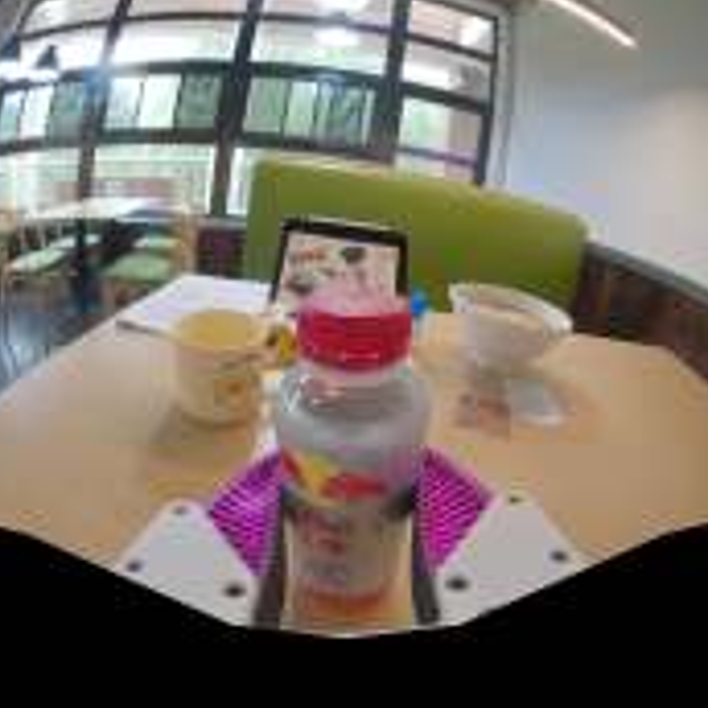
Q1. how far is it the red-capped bottle at 351,463 to point 364,319
A1. 0.04 m.

Q2. how far is it point 203,129 to point 635,409
A2. 3.24 m.

Q3. how far is it point 158,137 to point 166,207
A3. 0.65 m.

Q4. how far is it point 393,224 to point 360,137
A4. 1.96 m.

